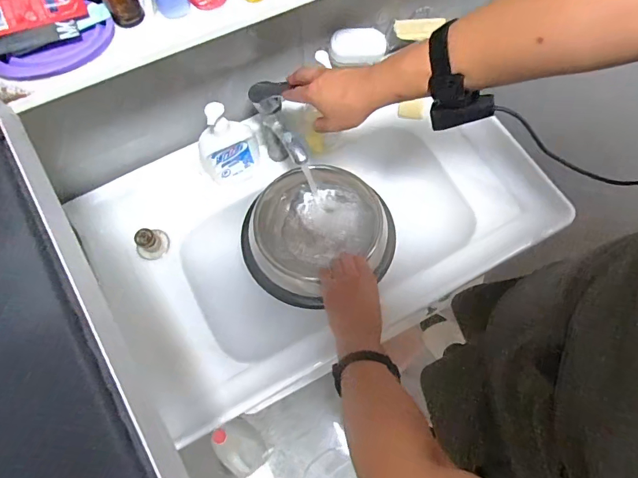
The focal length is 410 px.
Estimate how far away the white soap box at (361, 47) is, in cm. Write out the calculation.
Endpoints: (328, 48), (386, 45)
True size ≈ 9.9 cm
Size in the image = √((386 - 328)² + (48 - 45)²) = 58 px
Depth = focal length · true size / size in the image = 410 · 9.9 / 58 = 70.0 cm
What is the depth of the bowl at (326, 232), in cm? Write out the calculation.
Endpoints: (240, 236), (396, 237)
True size ≈ 27.8 cm
Size in the image = √((396 - 240)² + (237 - 236)²) = 156 px
Depth = focal length · true size / size in the image = 410 · 27.8 / 156 = 73.1 cm
